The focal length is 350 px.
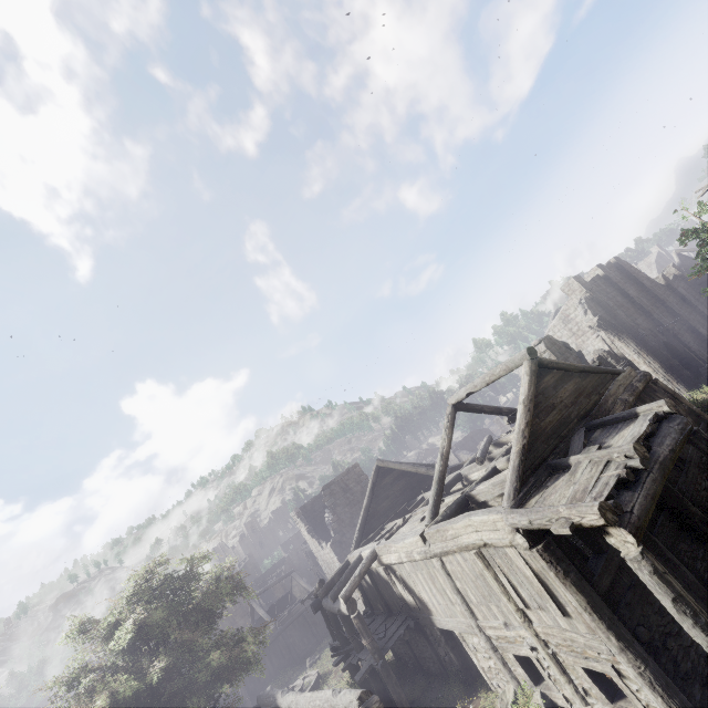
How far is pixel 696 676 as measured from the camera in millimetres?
7473

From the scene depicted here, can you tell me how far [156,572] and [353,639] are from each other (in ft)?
37.6

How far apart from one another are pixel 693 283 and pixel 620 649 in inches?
1758

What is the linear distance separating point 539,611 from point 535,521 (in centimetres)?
302

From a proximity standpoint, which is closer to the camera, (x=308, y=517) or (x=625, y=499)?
(x=625, y=499)

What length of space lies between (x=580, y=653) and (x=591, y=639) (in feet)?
2.79

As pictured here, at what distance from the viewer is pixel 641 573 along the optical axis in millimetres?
6375

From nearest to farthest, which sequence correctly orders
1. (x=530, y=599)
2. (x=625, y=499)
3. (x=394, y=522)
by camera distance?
1. (x=625, y=499)
2. (x=530, y=599)
3. (x=394, y=522)

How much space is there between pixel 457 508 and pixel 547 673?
4.72m

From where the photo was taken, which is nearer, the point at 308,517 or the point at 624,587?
the point at 624,587

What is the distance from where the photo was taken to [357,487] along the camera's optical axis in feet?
102

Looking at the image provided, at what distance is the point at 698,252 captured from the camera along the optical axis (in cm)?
1648

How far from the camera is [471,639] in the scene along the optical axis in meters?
11.9

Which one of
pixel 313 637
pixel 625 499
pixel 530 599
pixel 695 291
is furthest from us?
pixel 695 291

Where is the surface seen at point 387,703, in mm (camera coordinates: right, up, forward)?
(1440, -14897, 15109)

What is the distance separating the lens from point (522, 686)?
395 inches

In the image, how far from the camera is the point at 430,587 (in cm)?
1307

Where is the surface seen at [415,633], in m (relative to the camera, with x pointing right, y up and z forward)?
(2.72, -12.36, 15.66)

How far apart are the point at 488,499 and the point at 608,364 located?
518 inches

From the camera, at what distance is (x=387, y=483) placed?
893 inches

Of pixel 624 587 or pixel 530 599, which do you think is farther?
pixel 530 599

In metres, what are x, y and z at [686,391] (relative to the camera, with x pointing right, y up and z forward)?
(22.42, -2.50, 23.88)

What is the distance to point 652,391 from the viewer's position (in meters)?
12.9
